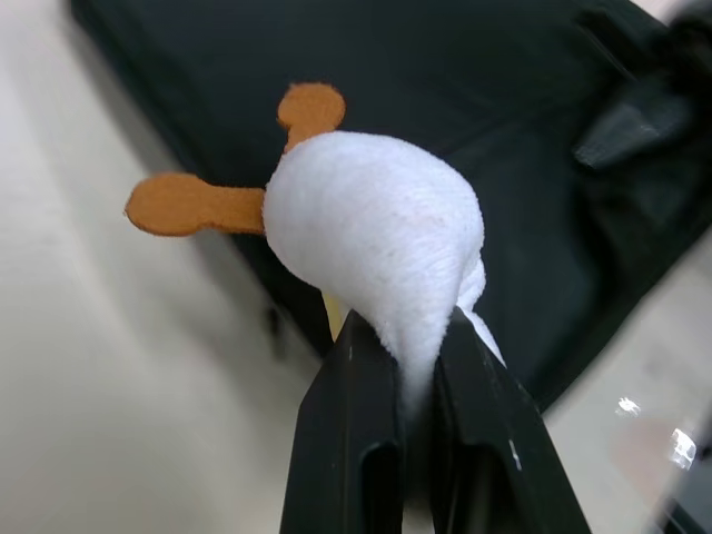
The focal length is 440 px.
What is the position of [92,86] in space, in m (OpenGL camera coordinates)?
(-0.127, 0.087, -0.209)

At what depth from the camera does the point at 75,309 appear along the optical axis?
0.150 meters

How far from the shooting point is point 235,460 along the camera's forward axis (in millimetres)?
135

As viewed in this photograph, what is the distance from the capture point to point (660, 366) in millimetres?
186

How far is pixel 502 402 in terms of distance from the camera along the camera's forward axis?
0.198ft

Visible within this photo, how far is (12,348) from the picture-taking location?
139 mm

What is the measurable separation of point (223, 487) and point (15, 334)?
0.280 ft

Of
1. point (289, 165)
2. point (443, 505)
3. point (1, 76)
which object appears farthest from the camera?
point (1, 76)

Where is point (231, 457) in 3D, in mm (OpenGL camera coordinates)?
(-39, -59, -135)

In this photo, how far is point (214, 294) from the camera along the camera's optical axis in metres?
0.162

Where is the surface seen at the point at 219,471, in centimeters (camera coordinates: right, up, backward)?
(-4.2, -6.2, -13.2)

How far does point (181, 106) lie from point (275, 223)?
121 millimetres

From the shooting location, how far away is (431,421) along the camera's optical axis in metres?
0.065

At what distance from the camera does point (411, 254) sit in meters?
0.068

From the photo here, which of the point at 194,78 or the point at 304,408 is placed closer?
the point at 304,408

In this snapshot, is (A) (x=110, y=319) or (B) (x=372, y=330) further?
(A) (x=110, y=319)

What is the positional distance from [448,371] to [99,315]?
0.445 ft

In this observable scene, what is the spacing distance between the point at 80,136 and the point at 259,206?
14.0cm

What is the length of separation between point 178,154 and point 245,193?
0.085 meters

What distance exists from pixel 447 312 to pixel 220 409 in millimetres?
102

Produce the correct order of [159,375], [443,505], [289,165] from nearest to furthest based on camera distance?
[443,505] < [289,165] < [159,375]

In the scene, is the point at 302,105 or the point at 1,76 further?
the point at 1,76

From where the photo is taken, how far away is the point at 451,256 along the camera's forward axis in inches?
2.78
